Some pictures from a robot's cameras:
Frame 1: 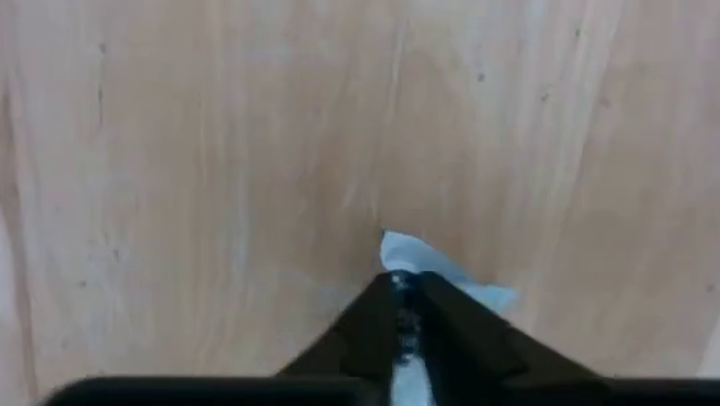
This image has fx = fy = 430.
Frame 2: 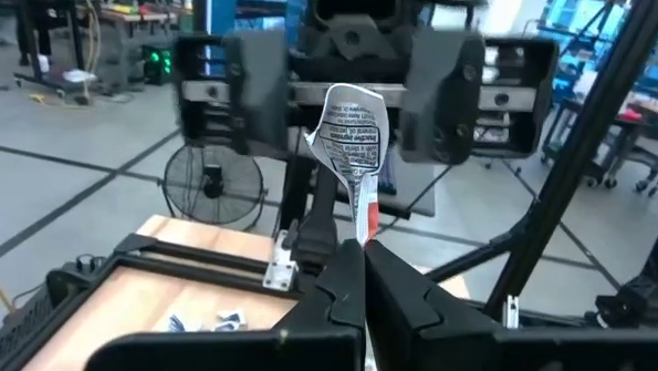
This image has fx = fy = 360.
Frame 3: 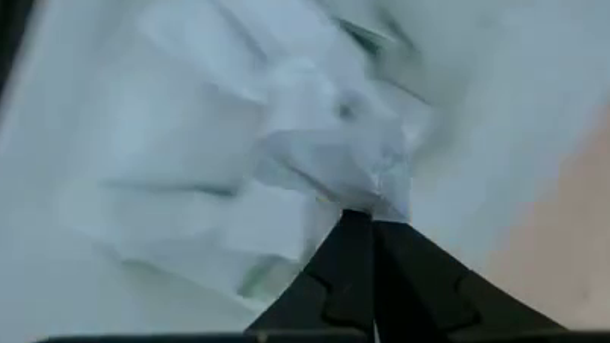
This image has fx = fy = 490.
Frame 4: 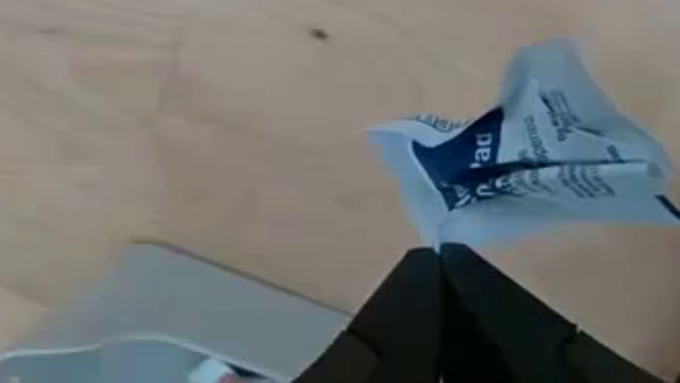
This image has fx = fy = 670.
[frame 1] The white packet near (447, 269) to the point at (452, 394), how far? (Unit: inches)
1.3 inches.

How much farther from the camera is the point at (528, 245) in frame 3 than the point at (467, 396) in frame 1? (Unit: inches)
6.3 inches.

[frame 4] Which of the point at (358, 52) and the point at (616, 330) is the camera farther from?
The point at (616, 330).

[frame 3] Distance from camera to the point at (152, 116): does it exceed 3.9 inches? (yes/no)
Yes.

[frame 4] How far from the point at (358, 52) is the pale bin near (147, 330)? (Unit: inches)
4.7 inches.

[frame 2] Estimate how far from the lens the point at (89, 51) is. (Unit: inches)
160.3 inches.

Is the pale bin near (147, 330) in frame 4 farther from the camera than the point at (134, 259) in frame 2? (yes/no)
No.

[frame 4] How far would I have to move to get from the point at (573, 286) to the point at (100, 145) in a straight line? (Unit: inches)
7.6 inches.

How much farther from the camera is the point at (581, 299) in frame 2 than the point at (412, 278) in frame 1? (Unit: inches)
84.0 inches.

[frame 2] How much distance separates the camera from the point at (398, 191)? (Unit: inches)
38.6 inches.

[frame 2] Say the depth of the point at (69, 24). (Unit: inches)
148.6 inches.

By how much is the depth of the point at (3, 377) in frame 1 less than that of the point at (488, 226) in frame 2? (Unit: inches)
107.8 inches.

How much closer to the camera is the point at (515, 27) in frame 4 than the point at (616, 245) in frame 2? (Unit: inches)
106.2 inches.

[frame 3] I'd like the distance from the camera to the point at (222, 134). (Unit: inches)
7.4 inches.

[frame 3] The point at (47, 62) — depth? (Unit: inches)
7.2 inches.

